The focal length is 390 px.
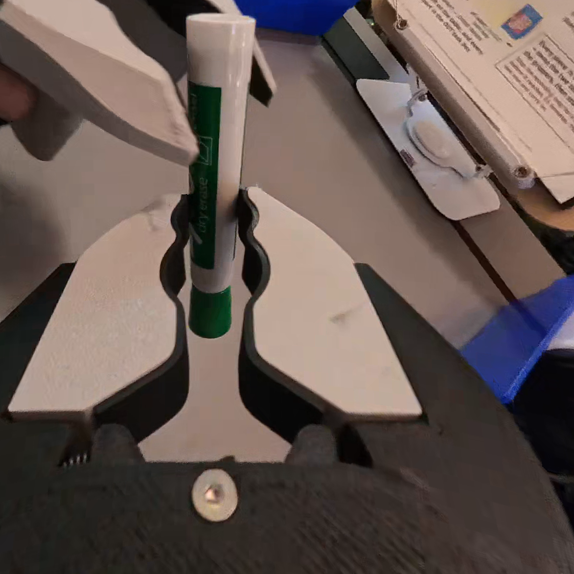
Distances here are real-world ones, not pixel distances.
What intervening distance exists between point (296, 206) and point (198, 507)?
323mm

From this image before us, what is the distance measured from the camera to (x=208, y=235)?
12.9 cm

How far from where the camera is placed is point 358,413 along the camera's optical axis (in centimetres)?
7.1

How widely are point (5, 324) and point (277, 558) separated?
0.203 feet

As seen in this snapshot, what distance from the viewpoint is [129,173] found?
266 mm

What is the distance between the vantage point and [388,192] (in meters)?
0.456

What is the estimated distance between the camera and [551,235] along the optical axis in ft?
8.298

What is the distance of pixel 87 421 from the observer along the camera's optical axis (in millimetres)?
62

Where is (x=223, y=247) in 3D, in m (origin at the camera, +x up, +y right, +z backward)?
(0.014, -0.023, -0.134)

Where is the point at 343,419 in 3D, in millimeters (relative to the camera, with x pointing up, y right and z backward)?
(-20, 8, -70)

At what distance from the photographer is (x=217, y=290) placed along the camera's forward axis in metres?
0.143

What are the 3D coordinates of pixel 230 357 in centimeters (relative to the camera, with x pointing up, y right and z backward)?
(-4.4, -4.1, -26.5)

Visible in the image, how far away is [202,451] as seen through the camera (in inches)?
9.22

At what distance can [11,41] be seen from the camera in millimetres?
74
